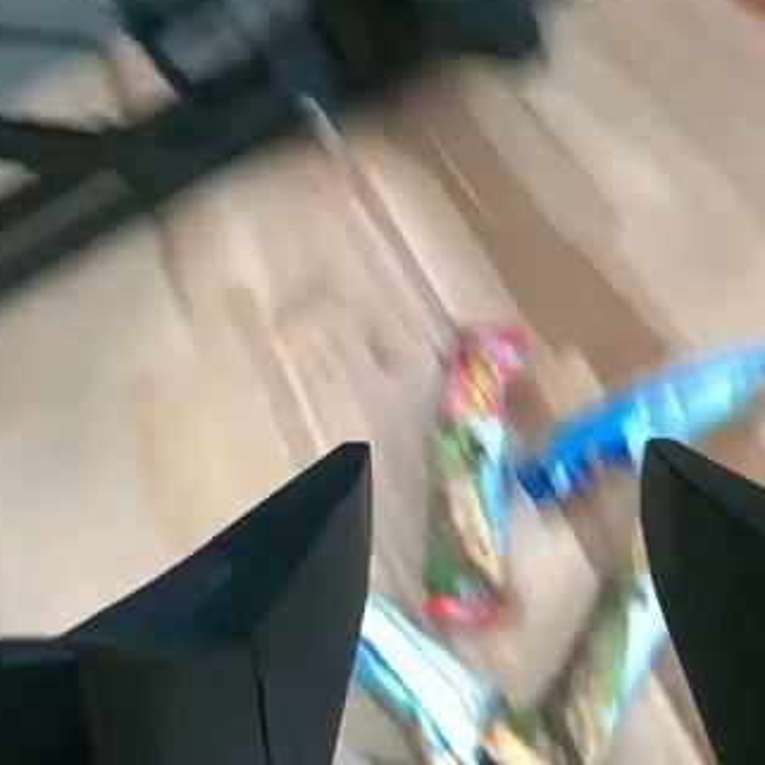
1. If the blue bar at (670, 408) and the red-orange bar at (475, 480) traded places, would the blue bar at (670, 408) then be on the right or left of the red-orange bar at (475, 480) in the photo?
Left.
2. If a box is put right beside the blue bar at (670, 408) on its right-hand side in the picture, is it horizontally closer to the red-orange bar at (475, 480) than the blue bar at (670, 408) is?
No.
